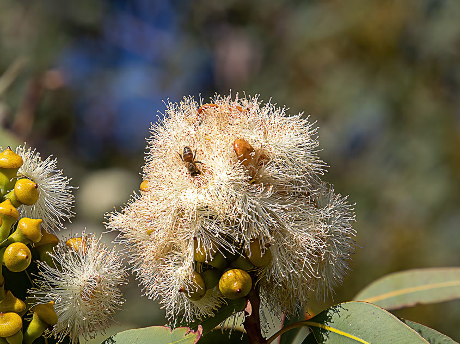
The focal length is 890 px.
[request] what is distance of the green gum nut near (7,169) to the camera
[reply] 33.2 centimeters.
